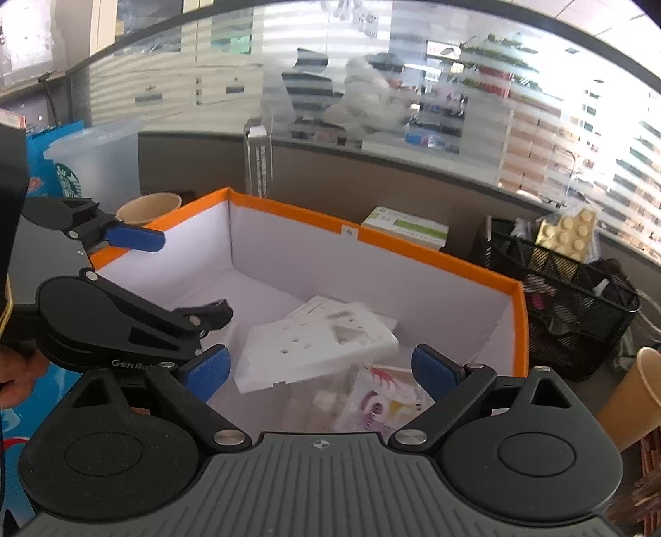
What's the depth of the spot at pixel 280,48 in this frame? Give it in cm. Approx. 32 centimetres
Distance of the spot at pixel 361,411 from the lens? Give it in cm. Approx. 15 centimetres
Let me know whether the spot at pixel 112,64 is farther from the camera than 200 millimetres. Yes
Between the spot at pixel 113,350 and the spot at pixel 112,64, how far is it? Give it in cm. Approx. 71 centimetres
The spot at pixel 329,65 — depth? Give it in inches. Approx. 12 inches
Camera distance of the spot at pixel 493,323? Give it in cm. Approx. 21 centimetres
